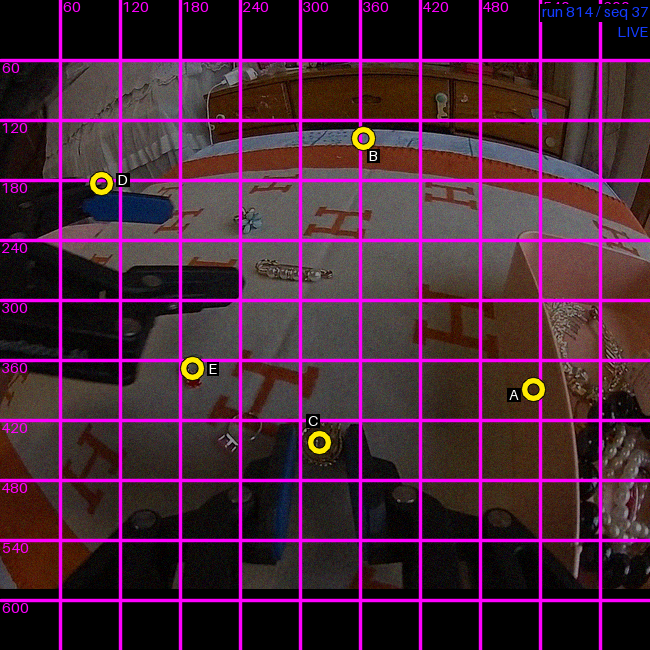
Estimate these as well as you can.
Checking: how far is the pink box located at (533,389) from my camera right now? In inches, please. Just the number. 4.1
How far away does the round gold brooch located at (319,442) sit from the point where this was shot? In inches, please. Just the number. 4.9
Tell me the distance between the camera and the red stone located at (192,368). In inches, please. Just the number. 6.5
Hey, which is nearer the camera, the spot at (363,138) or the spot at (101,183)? spot at (363,138)
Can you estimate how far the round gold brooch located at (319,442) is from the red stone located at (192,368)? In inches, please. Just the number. 3.4
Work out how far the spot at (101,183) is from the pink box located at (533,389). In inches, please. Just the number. 70.6
